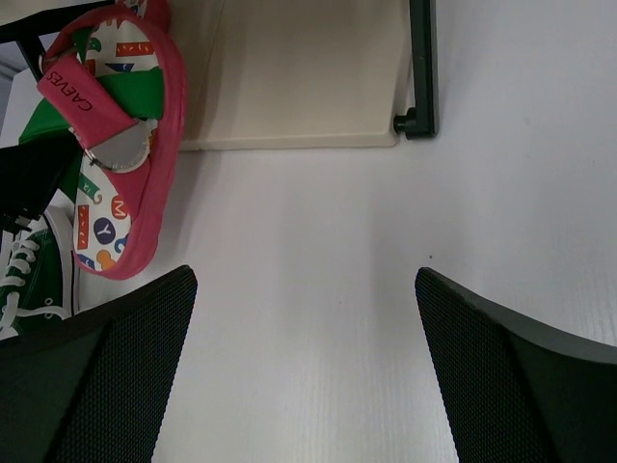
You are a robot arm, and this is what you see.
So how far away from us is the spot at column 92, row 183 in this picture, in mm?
345 millimetres
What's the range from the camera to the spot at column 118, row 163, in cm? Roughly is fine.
32 centimetres
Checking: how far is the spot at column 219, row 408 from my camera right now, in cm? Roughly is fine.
35 centimetres
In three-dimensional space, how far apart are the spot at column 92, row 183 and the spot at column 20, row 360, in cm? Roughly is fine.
33 centimetres
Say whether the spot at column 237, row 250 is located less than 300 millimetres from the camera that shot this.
Nope
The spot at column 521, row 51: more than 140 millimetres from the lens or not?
Yep
